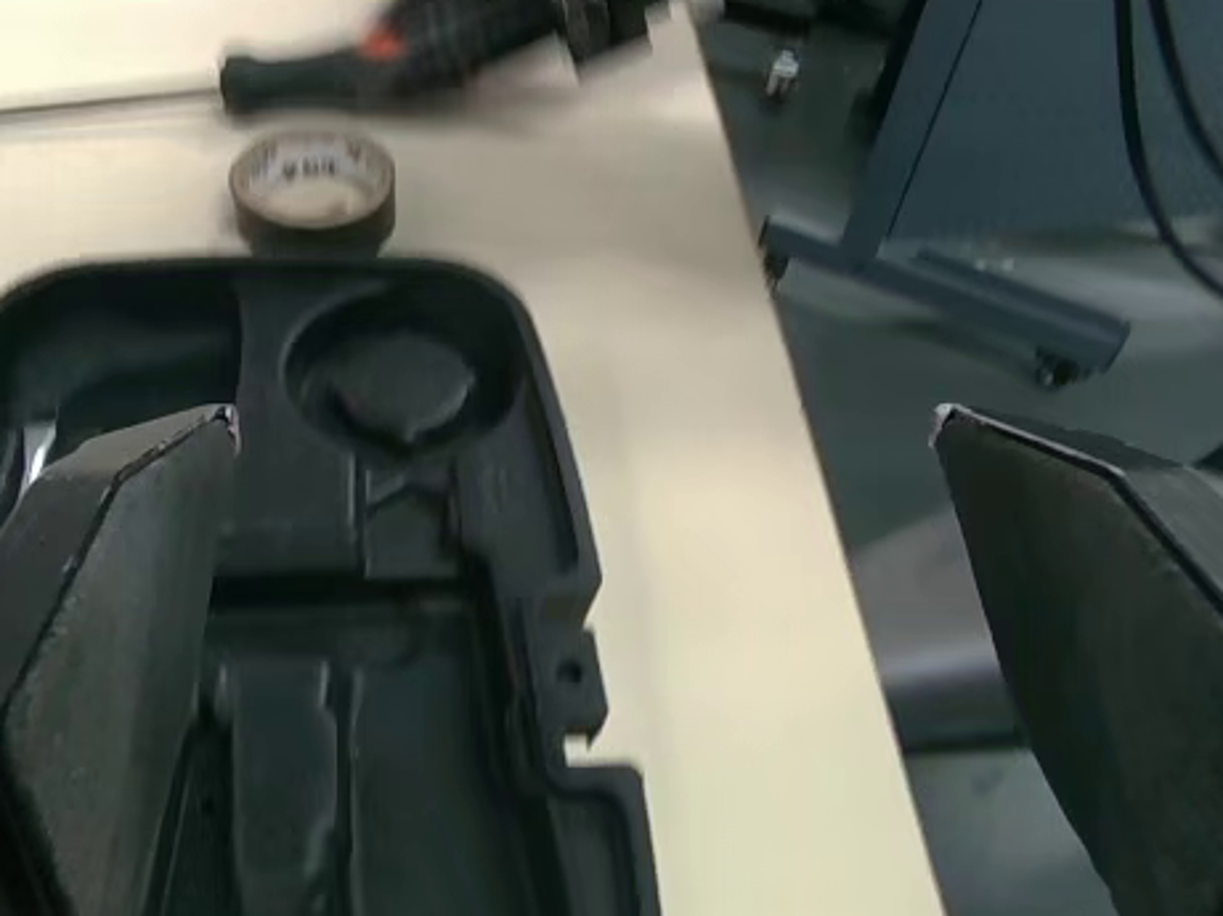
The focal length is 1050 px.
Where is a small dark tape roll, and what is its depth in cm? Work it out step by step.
Position in the image: (311, 192)
Edge pixels: (232, 192), (393, 192)
Apparent span = 393 - 232 = 161 px
True span ~ 4.8 cm
Depth = focal length * true span / apparent span = 1050 * 4.8 / 161 = 31.3 cm
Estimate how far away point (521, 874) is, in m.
0.192
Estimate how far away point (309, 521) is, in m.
0.225
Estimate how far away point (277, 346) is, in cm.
25.7
